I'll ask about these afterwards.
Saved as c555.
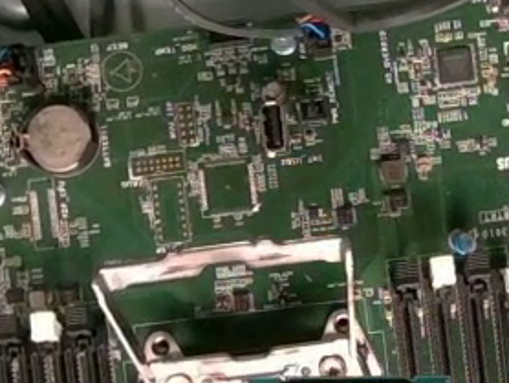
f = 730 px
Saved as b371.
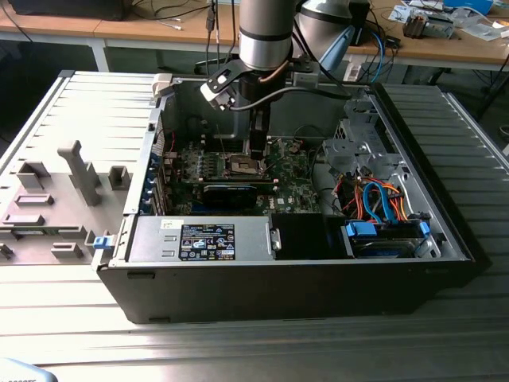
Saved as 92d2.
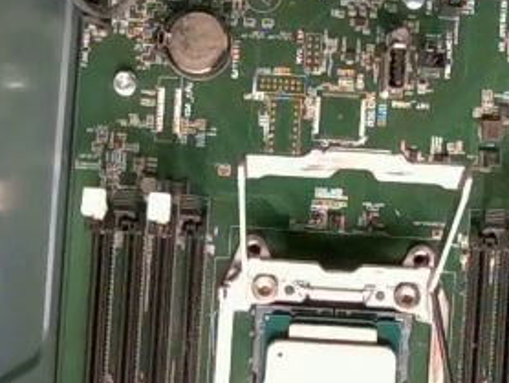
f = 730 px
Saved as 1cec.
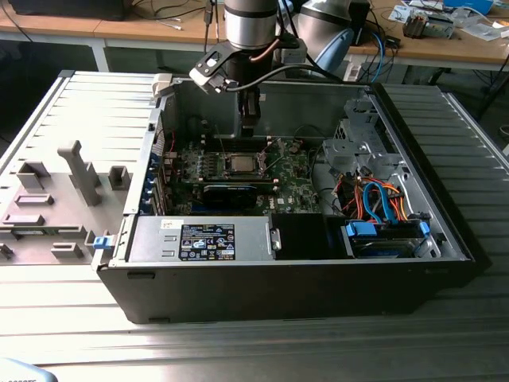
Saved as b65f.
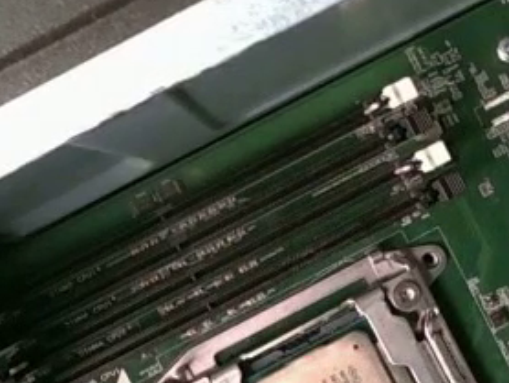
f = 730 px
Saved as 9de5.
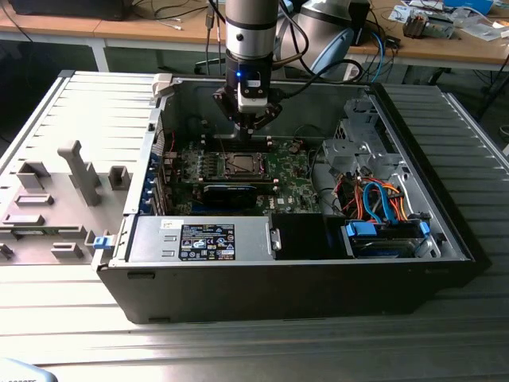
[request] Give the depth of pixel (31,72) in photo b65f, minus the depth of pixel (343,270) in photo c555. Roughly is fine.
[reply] -6 inches
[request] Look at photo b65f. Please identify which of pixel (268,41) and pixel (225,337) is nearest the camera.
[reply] pixel (268,41)
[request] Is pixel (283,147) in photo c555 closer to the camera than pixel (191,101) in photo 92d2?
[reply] yes
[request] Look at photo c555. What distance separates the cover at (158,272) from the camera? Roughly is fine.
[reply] 9 inches
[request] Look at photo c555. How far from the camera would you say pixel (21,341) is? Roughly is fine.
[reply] 9 inches
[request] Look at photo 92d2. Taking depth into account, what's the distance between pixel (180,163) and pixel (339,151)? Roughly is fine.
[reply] 2 inches
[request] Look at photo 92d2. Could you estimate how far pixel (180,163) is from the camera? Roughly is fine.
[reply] 10 inches
